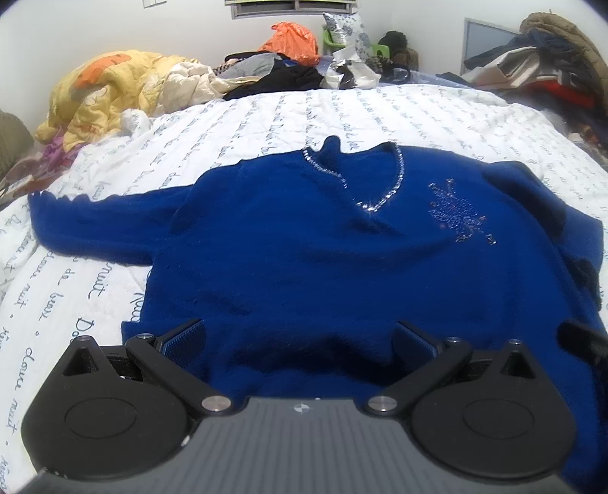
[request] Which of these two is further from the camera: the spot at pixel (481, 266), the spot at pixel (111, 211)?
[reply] spot at pixel (111, 211)
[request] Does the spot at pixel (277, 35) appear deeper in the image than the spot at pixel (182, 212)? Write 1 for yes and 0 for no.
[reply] 1
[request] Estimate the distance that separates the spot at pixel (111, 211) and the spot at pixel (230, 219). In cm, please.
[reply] 18.8
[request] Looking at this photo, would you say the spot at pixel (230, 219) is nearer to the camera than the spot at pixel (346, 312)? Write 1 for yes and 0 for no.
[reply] 0
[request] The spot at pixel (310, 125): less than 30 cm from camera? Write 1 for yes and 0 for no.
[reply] 0
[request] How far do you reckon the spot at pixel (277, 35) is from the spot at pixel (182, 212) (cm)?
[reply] 153.6
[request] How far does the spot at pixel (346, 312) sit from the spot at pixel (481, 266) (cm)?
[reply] 12.6
